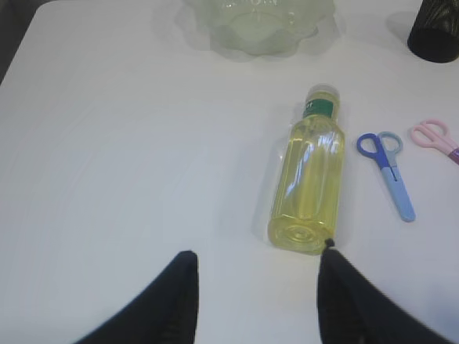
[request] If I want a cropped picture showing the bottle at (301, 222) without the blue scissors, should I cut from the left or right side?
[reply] right
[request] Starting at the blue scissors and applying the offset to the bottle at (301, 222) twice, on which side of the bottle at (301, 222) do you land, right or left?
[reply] left
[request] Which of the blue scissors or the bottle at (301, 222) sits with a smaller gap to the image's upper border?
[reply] the blue scissors
